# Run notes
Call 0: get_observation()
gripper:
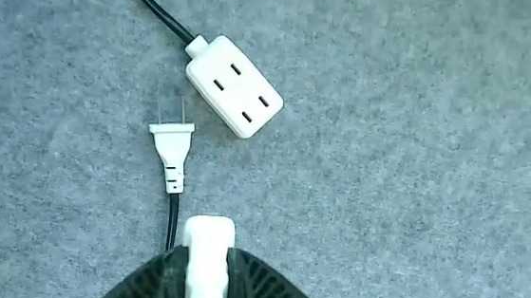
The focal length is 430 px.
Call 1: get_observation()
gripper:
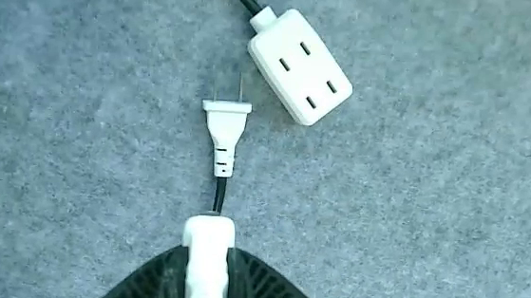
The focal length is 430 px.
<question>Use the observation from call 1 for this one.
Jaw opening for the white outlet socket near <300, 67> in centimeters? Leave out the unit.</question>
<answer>3.1</answer>
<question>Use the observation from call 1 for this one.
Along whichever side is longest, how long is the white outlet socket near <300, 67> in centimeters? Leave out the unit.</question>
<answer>5.7</answer>
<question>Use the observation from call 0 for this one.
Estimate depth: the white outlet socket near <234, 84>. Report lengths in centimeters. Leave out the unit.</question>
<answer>22.2</answer>
